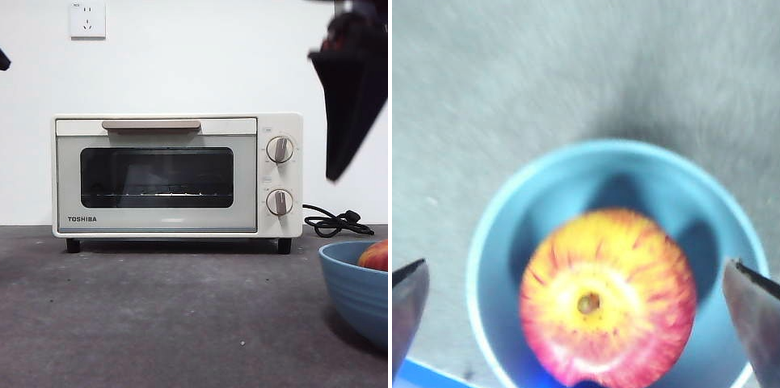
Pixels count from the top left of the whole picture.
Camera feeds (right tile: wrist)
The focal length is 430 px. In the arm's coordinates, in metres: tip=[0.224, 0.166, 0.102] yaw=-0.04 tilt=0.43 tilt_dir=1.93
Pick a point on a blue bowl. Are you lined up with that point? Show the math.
Blue bowl: at (493, 246)
Going straight down, the gripper lands at: (593, 258)
Offset right in the image ≈ -0.047 m
Offset up in the image ≈ 0.001 m
Image right, in the arm's axes = (cos(yaw), sin(yaw)) = (cos(-0.04), sin(-0.04)) = (0.999, -0.040)
Image up, in the arm's axes = (-sin(yaw), cos(yaw)) = (0.040, 0.999)
Move = offset right * image right + offset up * image up = -0.047 * (0.999, -0.040) + 0.001 * (0.040, 0.999) = (-0.047, 0.003) m
Goal = tip + move = (0.224, 0.166) + (-0.047, 0.003) = (0.177, 0.169) m
Distance to move = sqrt((-0.047)^2 + 0.003^2) = 0.047 m
Lined up (within 0.02 m)? 0.047 >= 0.02, so no
